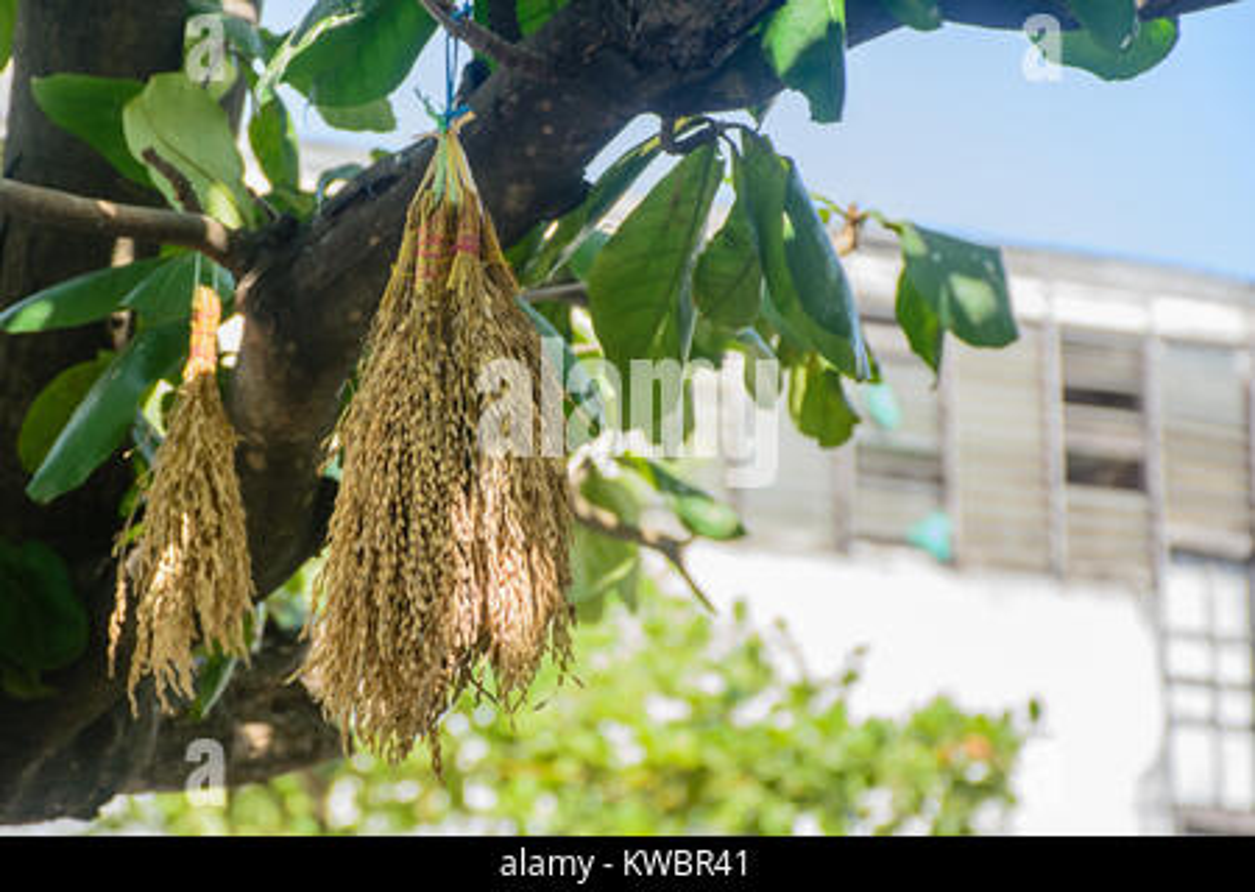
Is the hanging rice paddy bundle at (439, 489) bigger than the green leaf at (799, 260), or the other way around? the hanging rice paddy bundle
Give the depth of the green leaf at (799, 260) relative to the camera. about 1.74 metres
Tell me how far into the scene the hanging rice paddy bundle at (439, 489) sits, measured from the camera. about 1.56 metres
